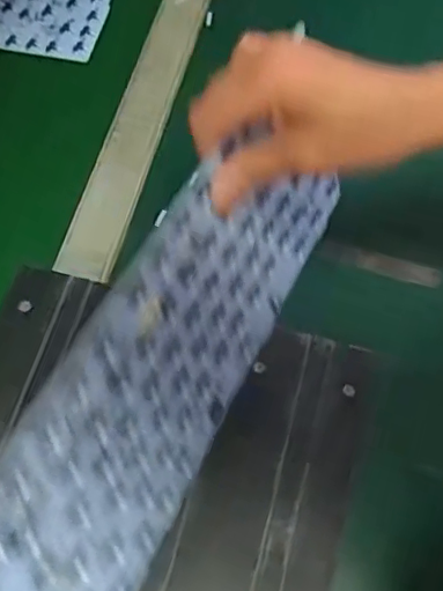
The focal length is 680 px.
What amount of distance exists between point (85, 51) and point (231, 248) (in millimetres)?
352

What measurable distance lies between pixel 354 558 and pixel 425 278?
19.2cm

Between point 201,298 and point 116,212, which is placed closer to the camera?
point 201,298

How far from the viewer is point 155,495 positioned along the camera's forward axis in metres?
0.320

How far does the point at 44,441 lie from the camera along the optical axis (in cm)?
24.6

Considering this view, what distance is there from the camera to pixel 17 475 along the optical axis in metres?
0.239

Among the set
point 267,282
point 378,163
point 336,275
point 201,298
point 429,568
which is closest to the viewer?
point 378,163

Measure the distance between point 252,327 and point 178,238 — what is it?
3.75 inches

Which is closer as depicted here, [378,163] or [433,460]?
[378,163]

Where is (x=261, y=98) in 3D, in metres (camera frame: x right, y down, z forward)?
(0.016, -0.080, 0.275)

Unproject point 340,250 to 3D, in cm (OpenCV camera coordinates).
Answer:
(8.5, -3.2, 49.0)

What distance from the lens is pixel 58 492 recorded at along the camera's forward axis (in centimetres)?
25.4

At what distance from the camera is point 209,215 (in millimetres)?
307

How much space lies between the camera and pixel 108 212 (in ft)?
1.676

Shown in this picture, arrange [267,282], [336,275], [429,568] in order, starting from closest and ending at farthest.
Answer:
[267,282] → [429,568] → [336,275]

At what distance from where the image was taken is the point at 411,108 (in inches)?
10.90

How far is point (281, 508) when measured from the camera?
41.2 cm

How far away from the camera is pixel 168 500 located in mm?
329

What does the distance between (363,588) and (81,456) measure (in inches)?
8.94

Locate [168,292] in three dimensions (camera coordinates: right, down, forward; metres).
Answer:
(-0.022, -0.002, 0.289)

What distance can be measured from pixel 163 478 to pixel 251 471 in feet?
0.369

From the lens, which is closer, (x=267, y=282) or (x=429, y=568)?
(x=267, y=282)

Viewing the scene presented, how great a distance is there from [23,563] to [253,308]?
6.68 inches
